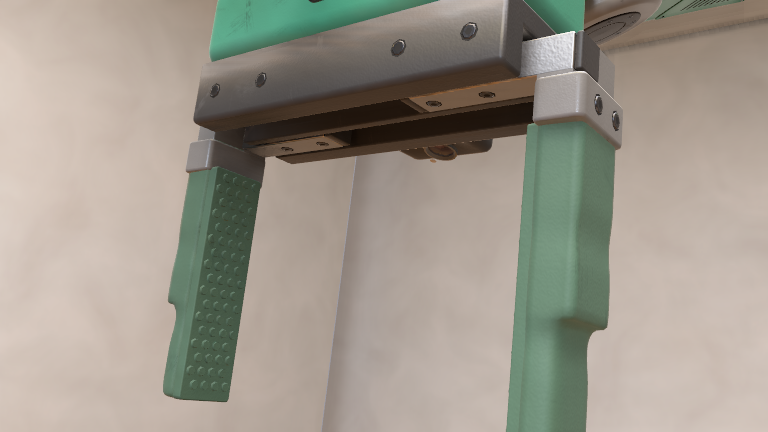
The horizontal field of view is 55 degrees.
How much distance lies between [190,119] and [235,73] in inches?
125.80

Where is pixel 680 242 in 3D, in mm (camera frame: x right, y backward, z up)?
(1294, -3200, -116)

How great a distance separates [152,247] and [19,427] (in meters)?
0.848

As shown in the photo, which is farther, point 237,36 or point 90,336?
point 90,336

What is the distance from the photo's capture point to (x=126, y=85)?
3044 millimetres

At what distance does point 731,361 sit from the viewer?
2959 mm

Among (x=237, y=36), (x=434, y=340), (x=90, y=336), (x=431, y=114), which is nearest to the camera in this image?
(x=431, y=114)

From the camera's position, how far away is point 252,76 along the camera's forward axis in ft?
0.719

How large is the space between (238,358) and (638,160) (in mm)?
2081

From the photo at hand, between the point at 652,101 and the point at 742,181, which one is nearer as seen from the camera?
the point at 742,181

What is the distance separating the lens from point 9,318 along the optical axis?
8.618 ft

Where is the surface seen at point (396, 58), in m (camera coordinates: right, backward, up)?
(0.003, -0.185, 0.040)

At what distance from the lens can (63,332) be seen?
109.42 inches

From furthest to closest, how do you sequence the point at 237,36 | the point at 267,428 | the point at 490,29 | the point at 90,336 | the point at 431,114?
the point at 267,428
the point at 90,336
the point at 237,36
the point at 431,114
the point at 490,29

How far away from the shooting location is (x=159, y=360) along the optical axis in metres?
3.099

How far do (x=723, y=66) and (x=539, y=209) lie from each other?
11.502ft

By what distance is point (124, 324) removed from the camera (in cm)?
298.0

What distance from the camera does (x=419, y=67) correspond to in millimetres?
180

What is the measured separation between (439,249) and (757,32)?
72.15 inches

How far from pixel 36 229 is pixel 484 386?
214.9 centimetres

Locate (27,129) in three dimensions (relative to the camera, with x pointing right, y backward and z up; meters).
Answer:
(-1.319, -2.713, 0.320)

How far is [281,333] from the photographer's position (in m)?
3.650
